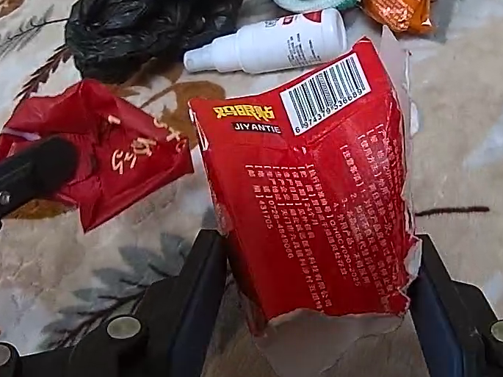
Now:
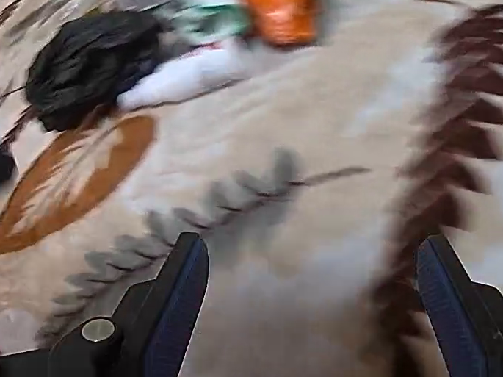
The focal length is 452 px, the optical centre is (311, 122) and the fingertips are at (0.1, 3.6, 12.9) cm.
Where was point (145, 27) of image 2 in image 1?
out of view
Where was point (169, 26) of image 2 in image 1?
out of view
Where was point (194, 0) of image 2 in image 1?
out of view
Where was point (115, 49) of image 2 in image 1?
out of view
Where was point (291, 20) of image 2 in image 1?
[411, 5]
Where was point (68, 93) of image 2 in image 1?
[121, 42]
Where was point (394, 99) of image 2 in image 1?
out of view
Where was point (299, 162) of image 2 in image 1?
[411, 185]
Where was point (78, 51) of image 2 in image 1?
out of view
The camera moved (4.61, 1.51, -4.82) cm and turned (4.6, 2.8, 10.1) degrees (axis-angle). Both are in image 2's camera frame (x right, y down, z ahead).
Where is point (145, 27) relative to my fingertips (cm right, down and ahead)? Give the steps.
In image 1: out of view, so can't triangulate
Estimated depth ~ 30.6 cm
Right of the camera ~ -12.0 cm
Down from the camera ~ -6.9 cm
Offset = (right, down, depth) - fingertips = (-12.0, -6.9, 30.6) - (0.1, 3.6, 12.9) = (-12.1, -10.5, 17.7) cm
Between the fingers? no
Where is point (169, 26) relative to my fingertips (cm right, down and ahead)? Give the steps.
In image 1: out of view, so can't triangulate
Estimated depth ~ 33.9 cm
Right of the camera ~ -11.2 cm
Down from the camera ~ -7.6 cm
Offset = (right, down, depth) - fingertips = (-11.2, -7.6, 33.9) - (0.1, 3.6, 12.9) = (-11.3, -11.2, 21.0) cm
Between the fingers? no
